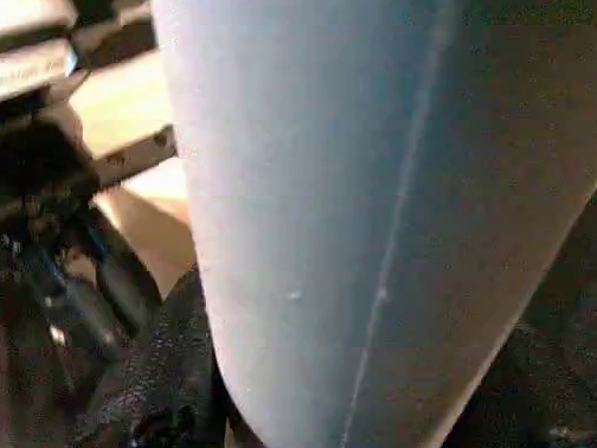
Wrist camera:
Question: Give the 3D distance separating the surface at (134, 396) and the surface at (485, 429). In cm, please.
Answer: 5.5

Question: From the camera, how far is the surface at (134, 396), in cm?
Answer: 6.7

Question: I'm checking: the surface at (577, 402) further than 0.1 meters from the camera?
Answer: No

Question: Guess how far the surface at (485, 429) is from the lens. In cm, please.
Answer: 7.4

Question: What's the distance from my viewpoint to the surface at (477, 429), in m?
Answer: 0.076

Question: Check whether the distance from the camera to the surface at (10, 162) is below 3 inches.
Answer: No

